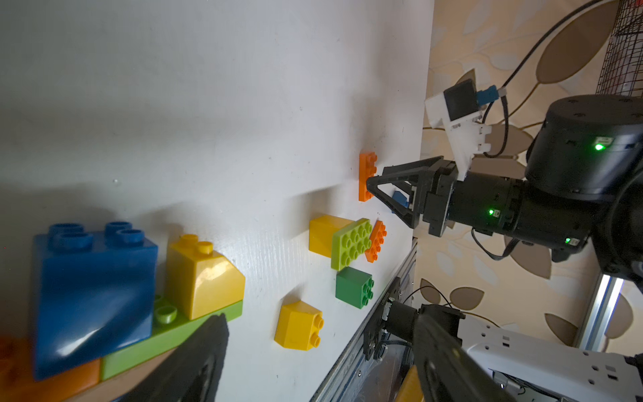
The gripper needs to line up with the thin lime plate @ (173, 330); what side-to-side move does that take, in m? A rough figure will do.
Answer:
0.07 m to the left
